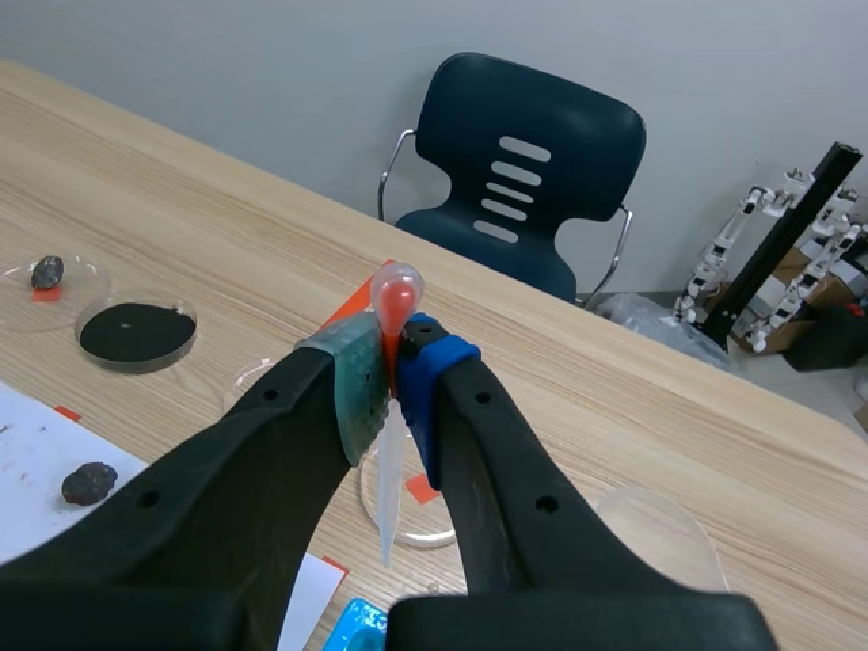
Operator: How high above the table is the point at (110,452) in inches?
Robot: 0.0
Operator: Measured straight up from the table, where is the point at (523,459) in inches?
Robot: 11.4
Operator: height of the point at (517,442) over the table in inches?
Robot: 11.4
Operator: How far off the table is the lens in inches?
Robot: 13.7
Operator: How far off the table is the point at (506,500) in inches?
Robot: 11.5
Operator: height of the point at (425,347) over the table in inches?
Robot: 10.9
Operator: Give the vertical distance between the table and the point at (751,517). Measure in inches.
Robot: 0.0
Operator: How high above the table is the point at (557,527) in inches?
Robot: 11.6
